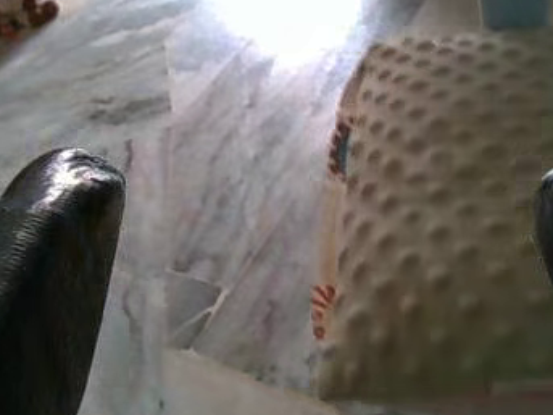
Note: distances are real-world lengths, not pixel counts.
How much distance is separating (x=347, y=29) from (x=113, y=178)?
1208 millimetres

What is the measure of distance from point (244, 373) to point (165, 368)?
0.11 m

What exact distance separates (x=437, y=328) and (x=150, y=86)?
1103 millimetres

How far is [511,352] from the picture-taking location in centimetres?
28.5

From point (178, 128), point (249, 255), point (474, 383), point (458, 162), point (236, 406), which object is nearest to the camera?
point (474, 383)

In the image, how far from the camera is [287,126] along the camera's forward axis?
43.23 inches

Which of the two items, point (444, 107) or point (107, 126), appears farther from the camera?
point (107, 126)

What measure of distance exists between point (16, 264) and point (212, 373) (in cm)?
80.1

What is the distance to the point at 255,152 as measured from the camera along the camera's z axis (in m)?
1.08

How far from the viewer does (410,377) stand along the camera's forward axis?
0.967 ft

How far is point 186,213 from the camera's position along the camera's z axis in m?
1.03

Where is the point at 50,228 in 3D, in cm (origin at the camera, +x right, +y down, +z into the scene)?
(-2.6, 0.2, 7.7)

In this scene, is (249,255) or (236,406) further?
(249,255)

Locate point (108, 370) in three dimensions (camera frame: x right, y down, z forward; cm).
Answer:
(-21.9, 21.2, 88.5)

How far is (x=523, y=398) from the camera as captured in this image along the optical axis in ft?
0.97

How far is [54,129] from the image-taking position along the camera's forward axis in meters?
1.30

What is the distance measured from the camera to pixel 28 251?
2.83 inches

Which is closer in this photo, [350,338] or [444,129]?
[350,338]

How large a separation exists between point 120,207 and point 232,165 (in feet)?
3.19

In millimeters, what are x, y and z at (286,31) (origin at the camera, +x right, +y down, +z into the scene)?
(20, -353, 1304)

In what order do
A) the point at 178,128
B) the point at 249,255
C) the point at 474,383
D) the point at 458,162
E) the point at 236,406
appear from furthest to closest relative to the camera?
the point at 178,128
the point at 249,255
the point at 236,406
the point at 458,162
the point at 474,383

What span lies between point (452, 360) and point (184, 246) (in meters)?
0.73

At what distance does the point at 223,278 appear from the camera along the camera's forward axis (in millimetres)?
929
